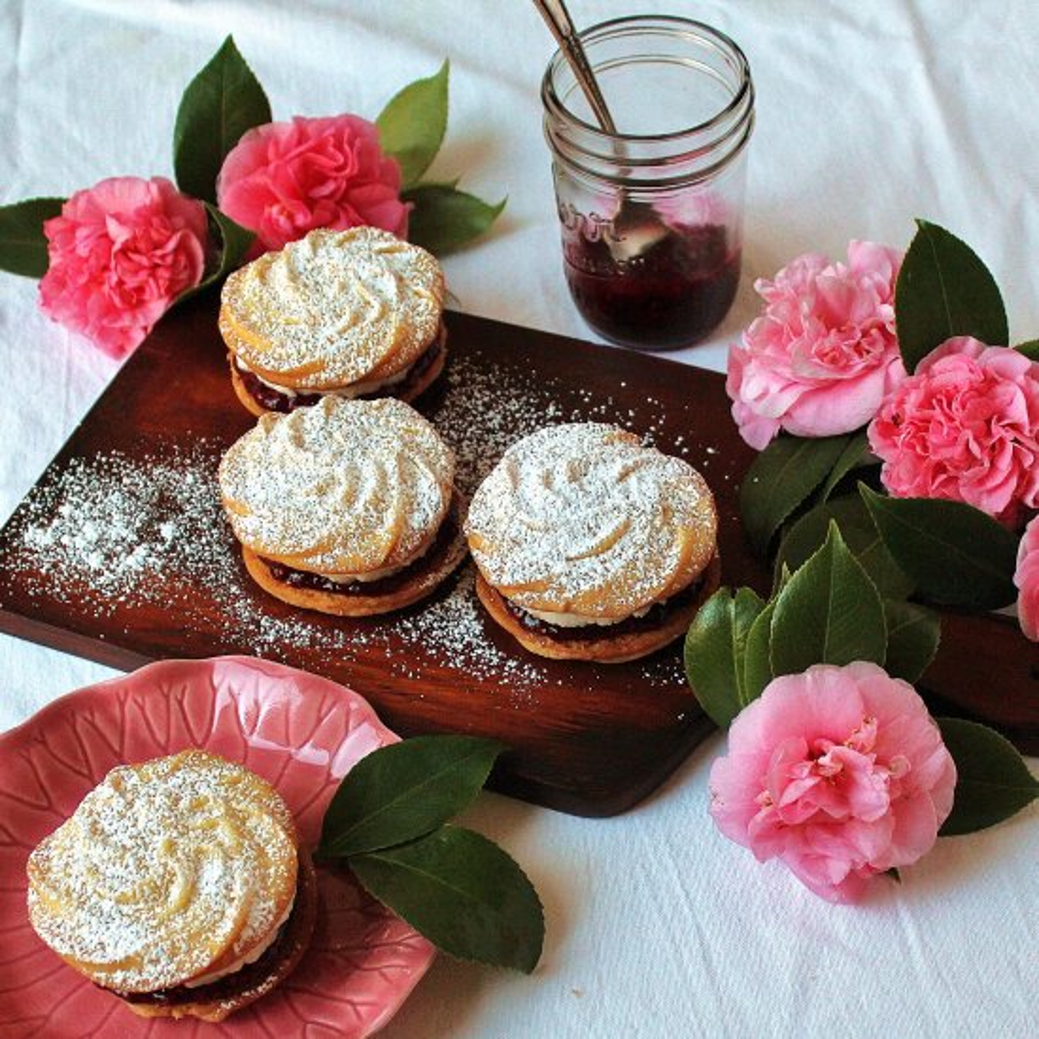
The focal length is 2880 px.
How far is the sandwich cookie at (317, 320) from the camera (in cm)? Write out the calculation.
Edges: (217, 322), (444, 320)
Physical size ≈ 8.9 cm
Apparent size = √((444 - 217)² + (322 - 320)²) = 227 px
Depth = focal length × physical size / apparent size = 2880 × 8.9 / 227 = 112.9 cm
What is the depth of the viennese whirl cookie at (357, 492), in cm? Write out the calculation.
Edges: (220, 501), (459, 501)
Physical size ≈ 8.9 cm
Apparent size = 459 - 220 = 239 px
Depth = focal length × physical size / apparent size = 2880 × 8.9 / 239 = 107.2 cm
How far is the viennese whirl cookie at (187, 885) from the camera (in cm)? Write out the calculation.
Edges: (27, 884), (301, 884)
Physical size ≈ 9.2 cm
Apparent size = 301 - 27 = 274 px
Depth = focal length × physical size / apparent size = 2880 × 9.2 / 274 = 96.7 cm
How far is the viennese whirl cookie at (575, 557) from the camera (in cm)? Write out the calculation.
Edges: (464, 536), (717, 536)
Physical size ≈ 9.2 cm
Apparent size = 717 - 464 = 253 px
Depth = focal length × physical size / apparent size = 2880 × 9.2 / 253 = 104.7 cm
